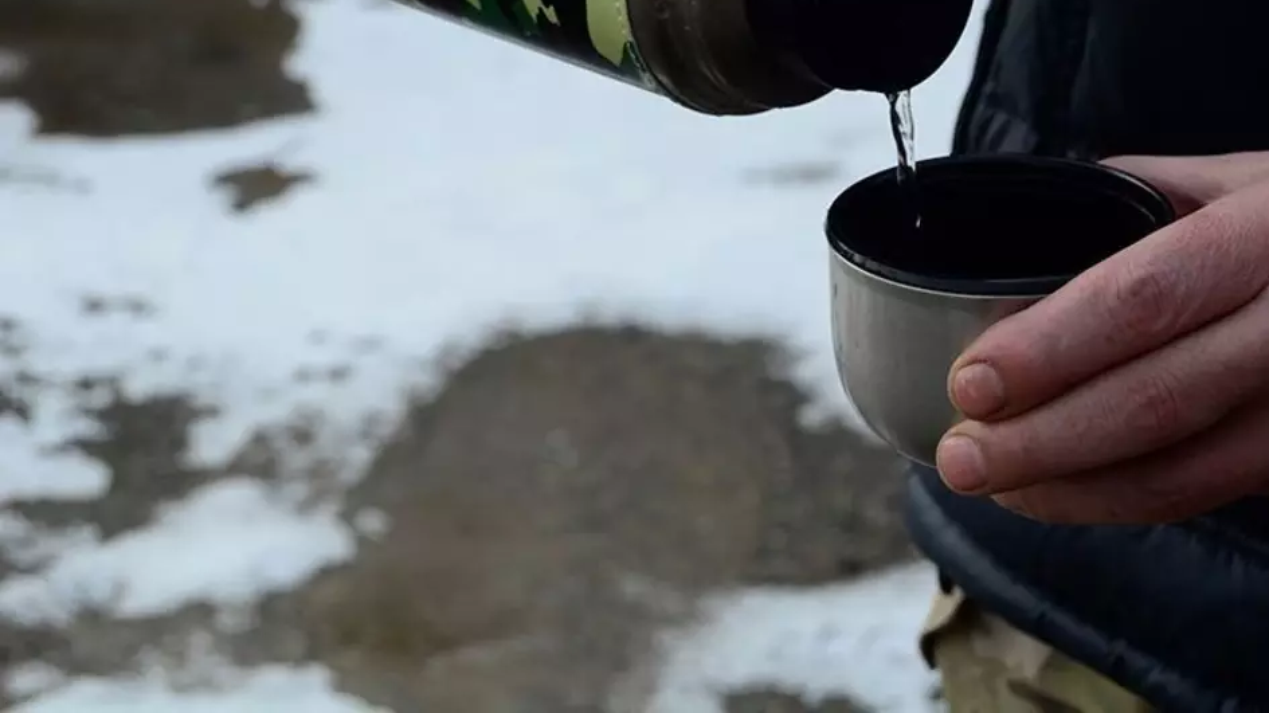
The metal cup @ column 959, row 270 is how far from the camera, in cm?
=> Roughly 82.2 centimetres from the viewpoint.
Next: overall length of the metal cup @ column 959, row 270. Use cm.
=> 7.3 centimetres.
